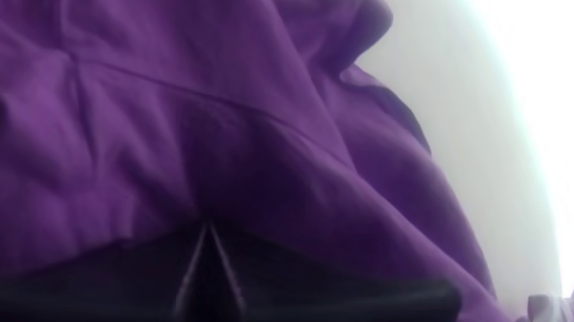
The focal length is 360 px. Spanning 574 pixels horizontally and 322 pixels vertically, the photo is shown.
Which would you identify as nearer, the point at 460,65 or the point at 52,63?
the point at 52,63

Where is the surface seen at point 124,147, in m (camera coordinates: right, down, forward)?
(-0.043, -0.003, 0.090)

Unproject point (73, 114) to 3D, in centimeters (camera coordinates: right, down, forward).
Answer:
(-5.6, -1.2, 8.2)

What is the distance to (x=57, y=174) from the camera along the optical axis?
0.07m

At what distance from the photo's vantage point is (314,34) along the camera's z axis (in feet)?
0.42

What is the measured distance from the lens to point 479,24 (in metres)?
0.31

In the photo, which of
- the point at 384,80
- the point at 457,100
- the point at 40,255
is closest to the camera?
the point at 40,255

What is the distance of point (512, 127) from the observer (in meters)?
0.30

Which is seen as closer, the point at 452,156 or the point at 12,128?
the point at 12,128

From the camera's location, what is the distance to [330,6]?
0.13 m

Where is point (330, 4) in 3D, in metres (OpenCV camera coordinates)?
(0.019, -0.059, 0.130)

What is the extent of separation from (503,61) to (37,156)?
40.5 cm

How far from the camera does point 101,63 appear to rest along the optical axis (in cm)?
9.1

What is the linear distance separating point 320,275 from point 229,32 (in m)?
0.08

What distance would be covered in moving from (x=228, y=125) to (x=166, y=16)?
41 mm

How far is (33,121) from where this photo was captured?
7.3 centimetres

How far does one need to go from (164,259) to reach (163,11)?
0.08 m

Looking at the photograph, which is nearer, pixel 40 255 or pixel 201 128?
pixel 40 255

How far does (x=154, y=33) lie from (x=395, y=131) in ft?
0.31

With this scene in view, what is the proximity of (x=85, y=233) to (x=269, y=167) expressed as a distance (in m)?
0.05

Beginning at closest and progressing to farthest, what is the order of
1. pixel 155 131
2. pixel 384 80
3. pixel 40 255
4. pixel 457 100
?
pixel 40 255, pixel 155 131, pixel 384 80, pixel 457 100

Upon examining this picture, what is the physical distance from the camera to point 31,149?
0.234ft

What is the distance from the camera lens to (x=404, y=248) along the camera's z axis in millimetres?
103
